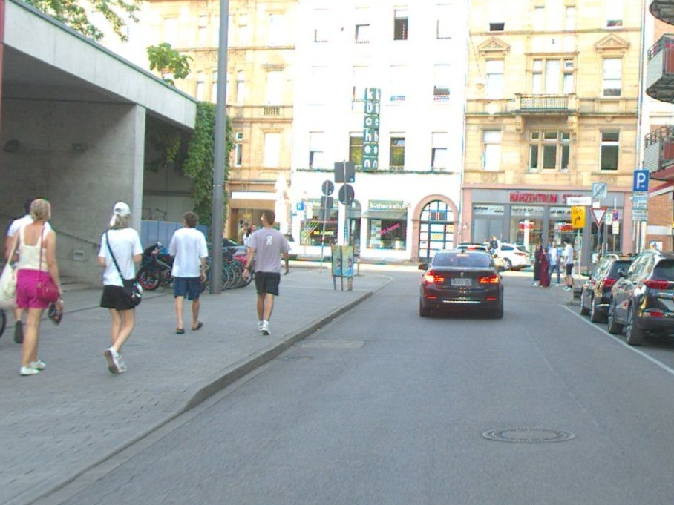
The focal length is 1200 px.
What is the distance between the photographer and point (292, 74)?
252ft

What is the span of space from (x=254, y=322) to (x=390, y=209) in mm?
51721

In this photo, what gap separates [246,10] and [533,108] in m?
21.3

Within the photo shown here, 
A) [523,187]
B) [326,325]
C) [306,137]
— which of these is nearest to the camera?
[326,325]

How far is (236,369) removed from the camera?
14383 millimetres

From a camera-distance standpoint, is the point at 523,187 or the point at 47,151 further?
the point at 523,187

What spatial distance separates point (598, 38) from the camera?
220 ft

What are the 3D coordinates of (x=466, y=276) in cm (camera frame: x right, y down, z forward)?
(267, 48, 2466)

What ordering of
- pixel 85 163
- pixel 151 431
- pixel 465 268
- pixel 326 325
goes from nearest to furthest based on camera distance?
pixel 151 431 < pixel 326 325 < pixel 465 268 < pixel 85 163

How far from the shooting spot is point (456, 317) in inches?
1018

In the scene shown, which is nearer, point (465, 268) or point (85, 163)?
point (465, 268)

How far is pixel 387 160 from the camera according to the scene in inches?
2893

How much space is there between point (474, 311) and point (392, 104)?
4901cm

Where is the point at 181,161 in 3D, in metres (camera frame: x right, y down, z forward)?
(-4.79, -2.72, 38.18)

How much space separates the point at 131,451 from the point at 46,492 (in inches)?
64.1

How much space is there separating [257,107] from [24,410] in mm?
67837

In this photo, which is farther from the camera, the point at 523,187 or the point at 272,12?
the point at 272,12

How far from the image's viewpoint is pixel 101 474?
8438mm

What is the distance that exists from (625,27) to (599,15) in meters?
1.73

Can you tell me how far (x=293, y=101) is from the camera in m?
76.8

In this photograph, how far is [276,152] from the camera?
77600 millimetres

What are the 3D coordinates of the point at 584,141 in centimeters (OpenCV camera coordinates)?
(1405, -608, 6727)

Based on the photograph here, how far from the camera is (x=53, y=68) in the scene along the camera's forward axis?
22.9m
